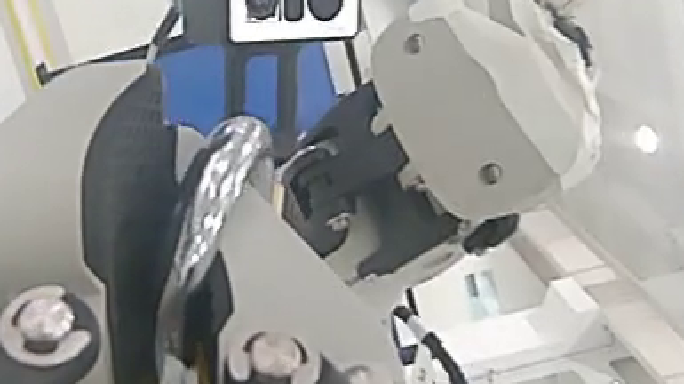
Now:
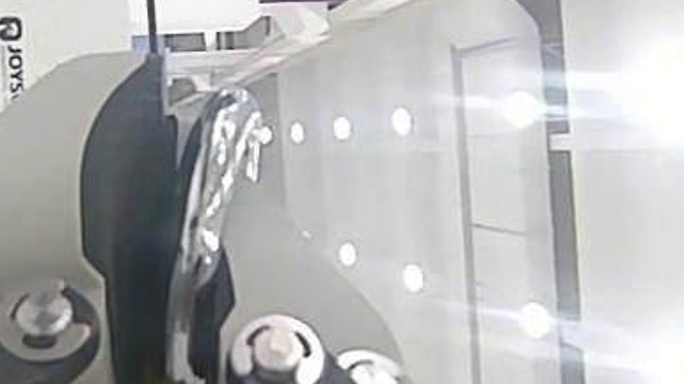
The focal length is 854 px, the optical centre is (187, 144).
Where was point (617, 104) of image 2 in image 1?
out of view
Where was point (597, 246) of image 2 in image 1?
out of view
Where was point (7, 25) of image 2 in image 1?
out of view
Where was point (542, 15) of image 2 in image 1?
out of view
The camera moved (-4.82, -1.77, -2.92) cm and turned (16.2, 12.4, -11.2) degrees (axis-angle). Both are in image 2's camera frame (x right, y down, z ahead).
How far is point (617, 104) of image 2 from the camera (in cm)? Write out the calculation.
Match in image 1: out of view, so can't triangulate
Depth ≈ 399.4 cm
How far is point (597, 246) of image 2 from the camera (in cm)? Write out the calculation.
Match in image 1: out of view, so can't triangulate
Depth ≈ 414.5 cm
